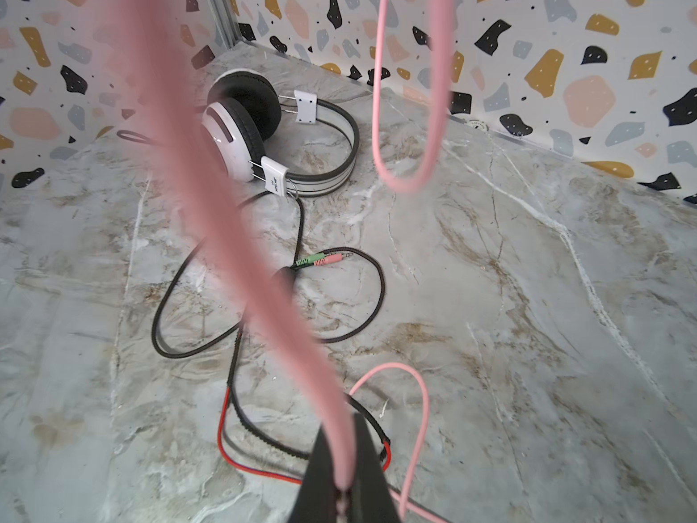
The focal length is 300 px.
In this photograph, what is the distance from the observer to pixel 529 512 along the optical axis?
9.47 inches

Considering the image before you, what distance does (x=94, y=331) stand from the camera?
0.337 metres

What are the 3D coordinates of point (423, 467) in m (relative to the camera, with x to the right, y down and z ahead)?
(0.064, 0.164, 0.259)

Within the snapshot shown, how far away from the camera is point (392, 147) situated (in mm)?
454

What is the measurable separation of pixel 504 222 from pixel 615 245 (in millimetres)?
120

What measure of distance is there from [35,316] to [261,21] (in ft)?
2.044

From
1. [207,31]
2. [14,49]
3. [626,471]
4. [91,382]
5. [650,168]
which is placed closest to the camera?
[626,471]

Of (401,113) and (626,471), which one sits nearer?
(626,471)

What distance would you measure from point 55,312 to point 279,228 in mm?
279

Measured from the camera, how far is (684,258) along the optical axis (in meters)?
0.340

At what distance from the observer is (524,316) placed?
317 mm

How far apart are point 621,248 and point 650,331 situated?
0.304ft

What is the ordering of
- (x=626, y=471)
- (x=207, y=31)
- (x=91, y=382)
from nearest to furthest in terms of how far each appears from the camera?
(x=626, y=471), (x=91, y=382), (x=207, y=31)

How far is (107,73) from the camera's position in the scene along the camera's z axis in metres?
0.543

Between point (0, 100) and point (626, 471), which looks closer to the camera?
point (626, 471)

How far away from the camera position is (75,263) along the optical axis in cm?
38.4

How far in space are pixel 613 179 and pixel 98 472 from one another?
0.652 meters

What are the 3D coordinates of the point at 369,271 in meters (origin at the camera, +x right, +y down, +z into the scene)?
(0.025, 0.011, 0.354)

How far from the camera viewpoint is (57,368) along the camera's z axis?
0.318m

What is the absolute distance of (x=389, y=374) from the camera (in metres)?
0.296

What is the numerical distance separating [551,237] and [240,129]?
0.393 metres

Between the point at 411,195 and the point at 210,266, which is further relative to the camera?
the point at 411,195

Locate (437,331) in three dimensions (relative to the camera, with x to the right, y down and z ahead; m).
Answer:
(0.092, 0.068, 0.315)
